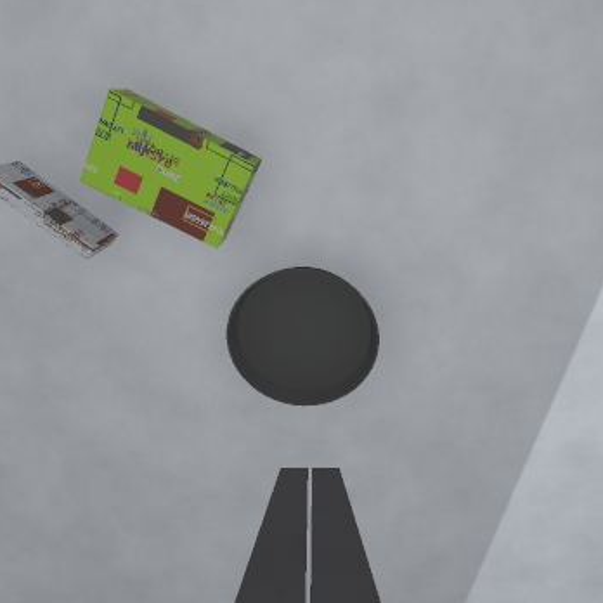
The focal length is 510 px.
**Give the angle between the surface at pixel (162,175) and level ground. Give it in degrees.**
0 deg.

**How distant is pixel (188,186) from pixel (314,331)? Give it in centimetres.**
15 centimeters.

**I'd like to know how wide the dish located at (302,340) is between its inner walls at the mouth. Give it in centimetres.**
12 centimeters.

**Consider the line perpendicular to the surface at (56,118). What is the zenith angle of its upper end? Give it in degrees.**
0 deg.

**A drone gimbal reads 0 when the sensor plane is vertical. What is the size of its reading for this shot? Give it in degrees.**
67 deg.

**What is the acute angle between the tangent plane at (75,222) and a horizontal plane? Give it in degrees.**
89 deg.

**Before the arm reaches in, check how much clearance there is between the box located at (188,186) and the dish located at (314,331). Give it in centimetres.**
4 centimeters.

